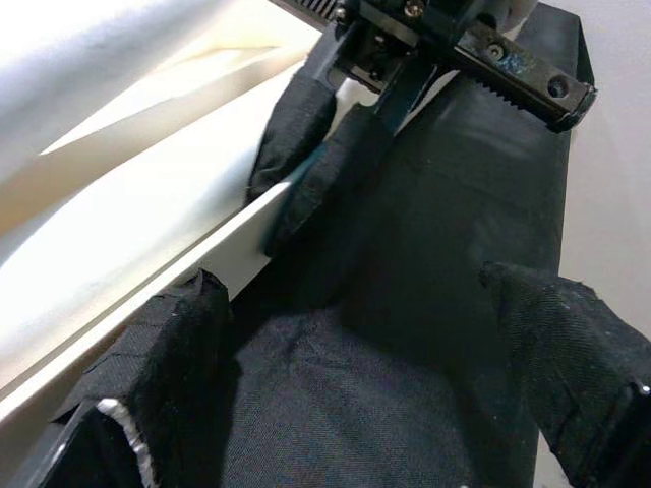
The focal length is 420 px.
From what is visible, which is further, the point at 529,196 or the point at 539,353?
the point at 529,196

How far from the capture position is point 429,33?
123 mm

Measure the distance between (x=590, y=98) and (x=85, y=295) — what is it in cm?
14.7

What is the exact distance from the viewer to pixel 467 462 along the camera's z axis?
0.13 meters

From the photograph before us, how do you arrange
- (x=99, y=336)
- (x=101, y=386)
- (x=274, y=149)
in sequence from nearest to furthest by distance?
(x=101, y=386) < (x=99, y=336) < (x=274, y=149)

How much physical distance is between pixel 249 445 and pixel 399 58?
0.420 feet

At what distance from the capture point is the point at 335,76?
0.445ft

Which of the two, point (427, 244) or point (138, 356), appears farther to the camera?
point (427, 244)

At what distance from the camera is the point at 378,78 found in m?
0.14

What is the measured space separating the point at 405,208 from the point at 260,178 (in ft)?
0.40

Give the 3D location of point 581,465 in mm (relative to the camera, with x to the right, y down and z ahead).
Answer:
(42, 37, 69)

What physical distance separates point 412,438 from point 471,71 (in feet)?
0.38

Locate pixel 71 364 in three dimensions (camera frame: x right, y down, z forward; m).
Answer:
(-0.051, 0.024, 0.082)

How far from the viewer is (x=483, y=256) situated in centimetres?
21.2

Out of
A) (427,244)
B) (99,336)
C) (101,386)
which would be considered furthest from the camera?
(427,244)

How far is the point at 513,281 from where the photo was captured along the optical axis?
94 mm

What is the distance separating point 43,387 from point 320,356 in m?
0.08

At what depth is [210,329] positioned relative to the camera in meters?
0.09

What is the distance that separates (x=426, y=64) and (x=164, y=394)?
4.85 inches

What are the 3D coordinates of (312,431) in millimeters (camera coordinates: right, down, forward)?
(-5, 55, 123)

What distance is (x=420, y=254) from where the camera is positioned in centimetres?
20.0

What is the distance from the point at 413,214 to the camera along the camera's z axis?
22.1cm

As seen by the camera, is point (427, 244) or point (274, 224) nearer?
point (274, 224)
